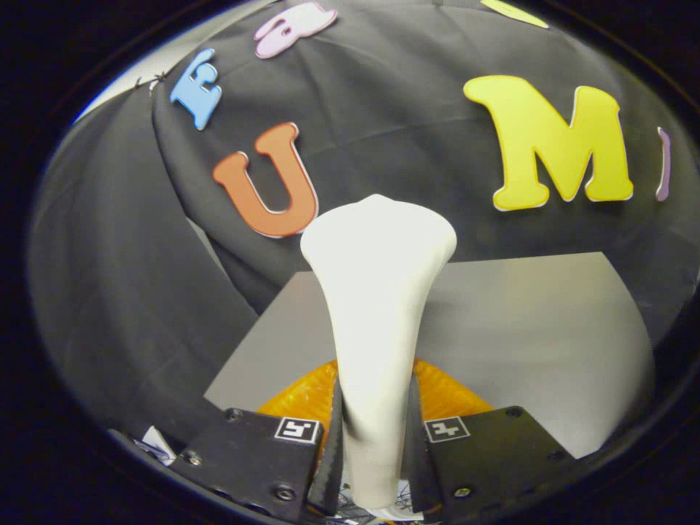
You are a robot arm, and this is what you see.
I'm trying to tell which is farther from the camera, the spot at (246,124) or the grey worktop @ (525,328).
the spot at (246,124)
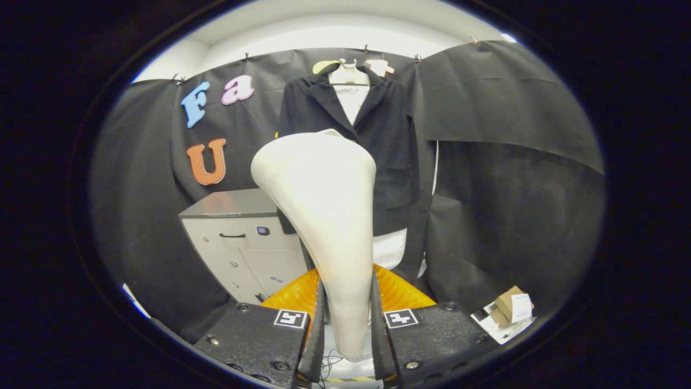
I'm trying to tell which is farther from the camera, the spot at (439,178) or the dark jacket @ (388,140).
the spot at (439,178)
